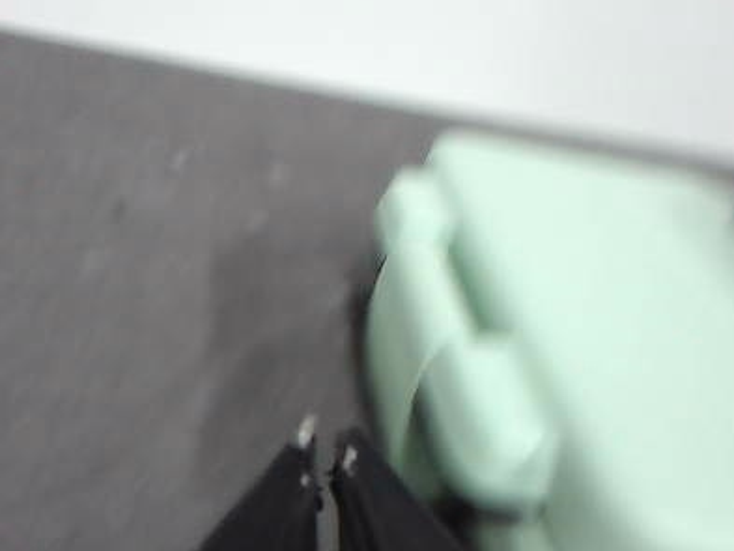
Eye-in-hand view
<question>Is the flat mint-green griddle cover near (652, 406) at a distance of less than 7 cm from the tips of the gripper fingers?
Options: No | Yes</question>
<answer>No</answer>
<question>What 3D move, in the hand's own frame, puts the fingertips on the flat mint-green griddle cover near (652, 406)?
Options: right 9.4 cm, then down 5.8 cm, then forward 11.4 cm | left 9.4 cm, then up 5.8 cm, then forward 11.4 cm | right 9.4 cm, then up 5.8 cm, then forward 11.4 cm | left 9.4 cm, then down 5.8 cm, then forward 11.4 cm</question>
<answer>right 9.4 cm, then down 5.8 cm, then forward 11.4 cm</answer>
